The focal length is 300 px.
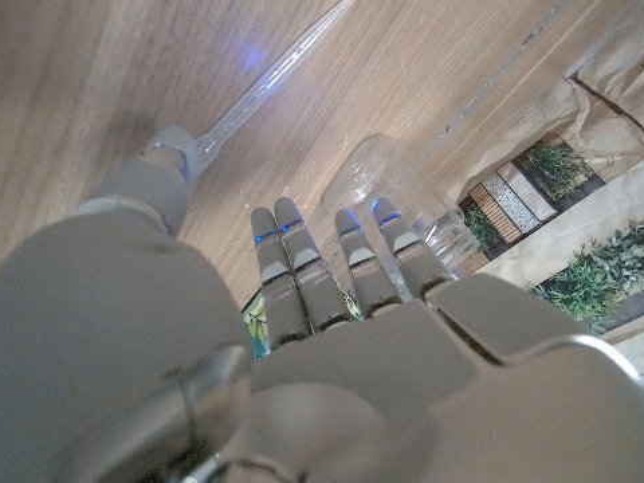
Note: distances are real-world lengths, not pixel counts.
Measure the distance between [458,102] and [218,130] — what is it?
0.934ft

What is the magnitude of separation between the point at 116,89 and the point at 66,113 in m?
0.020

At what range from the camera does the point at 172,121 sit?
0.150 metres

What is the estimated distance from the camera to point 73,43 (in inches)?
4.27

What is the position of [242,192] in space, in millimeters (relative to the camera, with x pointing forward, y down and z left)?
(222, -33, 58)

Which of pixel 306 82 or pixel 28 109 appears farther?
pixel 306 82

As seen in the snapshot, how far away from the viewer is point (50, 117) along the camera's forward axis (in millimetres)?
120

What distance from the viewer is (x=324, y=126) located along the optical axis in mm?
223

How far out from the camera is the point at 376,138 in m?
0.279

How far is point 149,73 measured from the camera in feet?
0.423

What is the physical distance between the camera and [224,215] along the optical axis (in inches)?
9.03

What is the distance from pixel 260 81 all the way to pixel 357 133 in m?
0.114

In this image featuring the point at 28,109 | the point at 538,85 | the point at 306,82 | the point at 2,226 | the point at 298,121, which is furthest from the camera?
the point at 538,85

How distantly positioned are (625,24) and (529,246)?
0.350 meters

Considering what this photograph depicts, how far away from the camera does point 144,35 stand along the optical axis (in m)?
0.118

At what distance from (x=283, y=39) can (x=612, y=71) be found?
612mm

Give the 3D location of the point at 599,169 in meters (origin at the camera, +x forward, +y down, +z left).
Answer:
(0.484, -0.109, -0.457)

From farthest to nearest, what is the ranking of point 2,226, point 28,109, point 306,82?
point 306,82, point 2,226, point 28,109

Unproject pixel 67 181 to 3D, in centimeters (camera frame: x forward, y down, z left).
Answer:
(14.2, -2.5, 11.7)

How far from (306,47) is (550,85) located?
0.565 meters

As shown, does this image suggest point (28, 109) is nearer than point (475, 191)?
Yes

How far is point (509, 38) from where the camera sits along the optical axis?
297 mm

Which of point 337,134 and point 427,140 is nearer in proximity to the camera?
point 337,134
